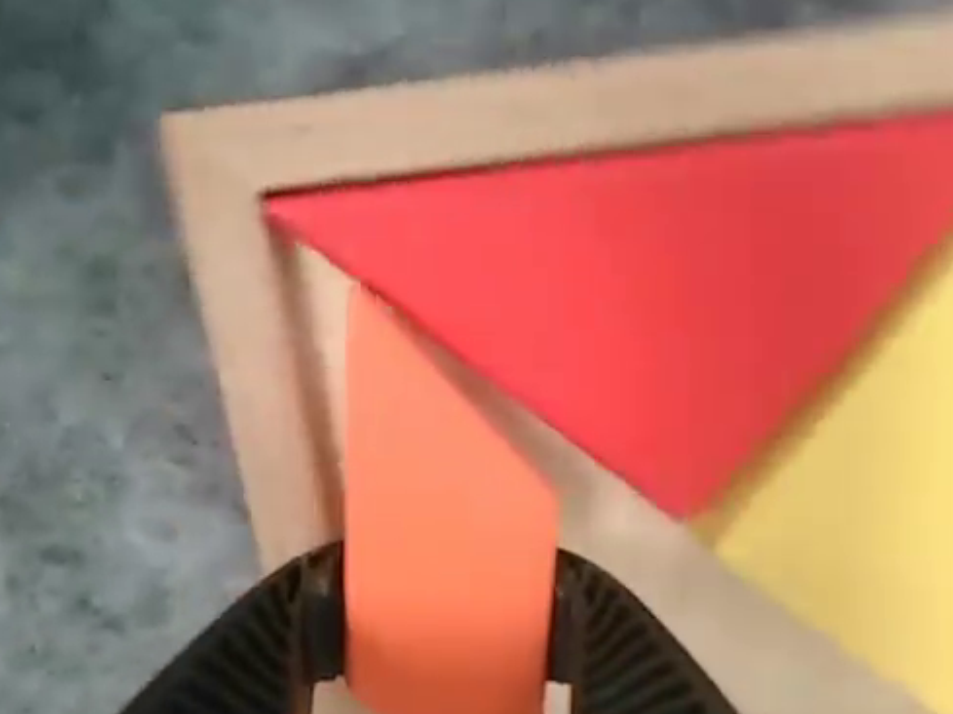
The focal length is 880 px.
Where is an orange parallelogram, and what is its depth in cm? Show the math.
Location: (429, 488)
Edge pixels: (343, 564), (554, 564)
Size in pixels = 554 − 343 = 211 px
Actual size ≈ 2.6 cm
Depth = focal length × actual size / size in pixels = 880 × 2.6 / 211 = 10.8 cm
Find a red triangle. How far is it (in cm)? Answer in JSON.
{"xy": [663, 293], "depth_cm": 10.9}
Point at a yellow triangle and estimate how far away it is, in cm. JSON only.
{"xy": [901, 488], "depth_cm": 12.3}
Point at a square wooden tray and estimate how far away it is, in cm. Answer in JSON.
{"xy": [221, 293], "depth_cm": 10.4}
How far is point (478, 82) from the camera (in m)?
0.098
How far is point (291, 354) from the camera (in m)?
0.108
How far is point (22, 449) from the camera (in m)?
0.115
